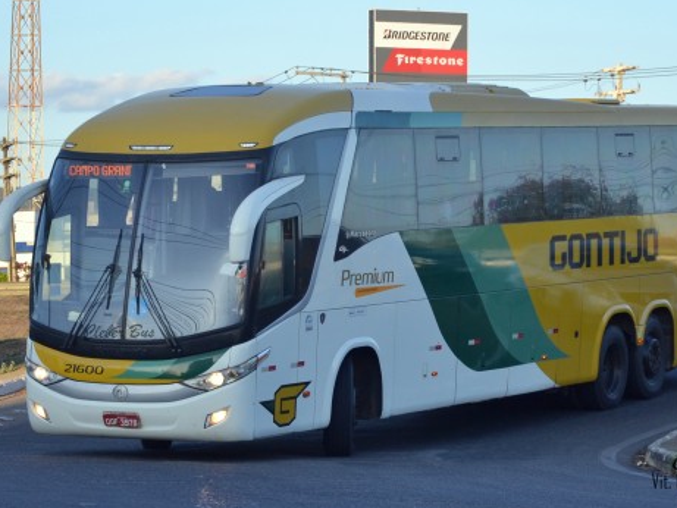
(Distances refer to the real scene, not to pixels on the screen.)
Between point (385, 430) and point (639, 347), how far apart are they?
4022mm

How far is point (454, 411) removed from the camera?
2008 cm

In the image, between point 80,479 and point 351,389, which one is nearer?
point 80,479

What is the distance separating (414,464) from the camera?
14.3 meters

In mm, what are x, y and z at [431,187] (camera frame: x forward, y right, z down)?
(16045, 1001, -723)

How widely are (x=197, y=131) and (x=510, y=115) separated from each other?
5.05 meters

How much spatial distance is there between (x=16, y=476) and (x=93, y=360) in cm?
171

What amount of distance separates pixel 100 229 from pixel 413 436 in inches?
220

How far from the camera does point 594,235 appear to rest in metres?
18.9

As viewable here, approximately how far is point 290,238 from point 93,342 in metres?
2.07

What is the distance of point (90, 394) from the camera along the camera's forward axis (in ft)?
44.1

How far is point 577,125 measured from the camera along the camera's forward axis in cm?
1876

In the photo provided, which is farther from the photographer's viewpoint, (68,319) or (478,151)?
(478,151)

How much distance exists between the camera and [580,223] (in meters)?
18.6

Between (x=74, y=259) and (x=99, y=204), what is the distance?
0.55 m

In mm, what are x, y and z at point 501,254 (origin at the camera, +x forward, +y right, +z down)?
(17150, 1885, 8)

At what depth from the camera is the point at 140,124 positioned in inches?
553

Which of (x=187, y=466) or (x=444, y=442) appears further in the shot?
(x=444, y=442)

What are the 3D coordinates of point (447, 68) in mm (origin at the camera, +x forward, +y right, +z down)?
(52927, 3879, -6633)

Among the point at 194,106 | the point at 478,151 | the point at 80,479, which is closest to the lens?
the point at 80,479

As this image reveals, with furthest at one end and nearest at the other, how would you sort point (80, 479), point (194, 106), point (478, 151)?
1. point (478, 151)
2. point (194, 106)
3. point (80, 479)

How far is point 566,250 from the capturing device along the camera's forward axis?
60.2 ft

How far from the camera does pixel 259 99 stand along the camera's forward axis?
47.2 ft
